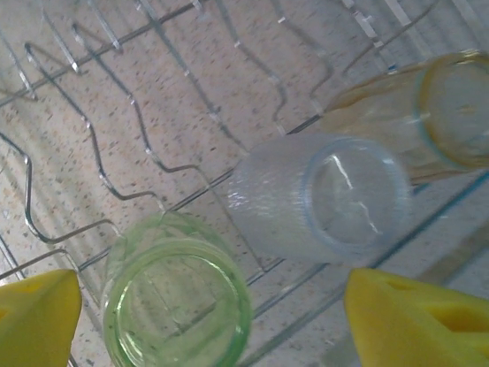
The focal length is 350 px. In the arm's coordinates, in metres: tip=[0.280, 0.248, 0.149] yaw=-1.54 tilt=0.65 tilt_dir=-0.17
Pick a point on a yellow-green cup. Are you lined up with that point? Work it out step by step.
Yellow-green cup: pixel (175, 301)
Going straight down, the gripper lands at: (196, 268)
Gap right in the picture ~ -0.002 m
Gap up in the picture ~ -0.034 m
Picture right, in the arm's axes = (cos(yaw), sin(yaw)) = (cos(-1.54), sin(-1.54)) = (0.031, -1.000)
Picture up, in the arm's axes = (-sin(yaw), cos(yaw)) = (1.000, 0.031)
Move = gap right * picture right + gap up * picture up = -0.002 * (0.031, -1.000) + (-0.034) * (1.000, 0.031) = (-0.034, 0.001) m
New position = tip + move = (0.280, 0.248) + (-0.034, 0.001) = (0.246, 0.249) m
Length of the move = sqrt((-0.034)**2 + 0.001**2) = 0.034 m
Lined up (within 0.02 m)? 0.034 >= 0.02, so no
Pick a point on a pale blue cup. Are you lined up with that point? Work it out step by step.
Pale blue cup: pixel (325, 199)
Going straight down, the gripper lands at: (196, 268)
Gap right in the picture ~ 0.052 m
Gap up in the picture ~ 0.025 m
Picture right, in the arm's axes = (cos(yaw), sin(yaw)) = (cos(-1.54), sin(-1.54)) = (0.031, -1.000)
Picture up, in the arm's axes = (-sin(yaw), cos(yaw)) = (1.000, 0.031)
Move = gap right * picture right + gap up * picture up = 0.052 * (0.031, -1.000) + 0.025 * (1.000, 0.031) = (0.027, -0.051) m
New position = tip + move = (0.280, 0.248) + (0.027, -0.051) = (0.307, 0.197) m
Length of the move = sqrt(0.027**2 + (-0.051)**2) = 0.058 m
Lined up (within 0.02 m)? 0.058 >= 0.02, so no
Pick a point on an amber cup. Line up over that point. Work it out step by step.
Amber cup: pixel (440, 116)
Going straight down, the gripper lands at: (196, 268)
Gap right in the picture ~ 0.111 m
Gap up in the picture ~ 0.064 m
Picture right, in the arm's axes = (cos(yaw), sin(yaw)) = (cos(-1.54), sin(-1.54)) = (0.031, -1.000)
Picture up, in the arm's axes = (-sin(yaw), cos(yaw)) = (1.000, 0.031)
Move = gap right * picture right + gap up * picture up = 0.111 * (0.031, -1.000) + 0.064 * (1.000, 0.031) = (0.067, -0.109) m
New position = tip + move = (0.280, 0.248) + (0.067, -0.109) = (0.347, 0.139) m
Length of the move = sqrt(0.067**2 + (-0.109)**2) = 0.128 m
Lined up already (within 0.02 m)? 0.128 >= 0.02, so no
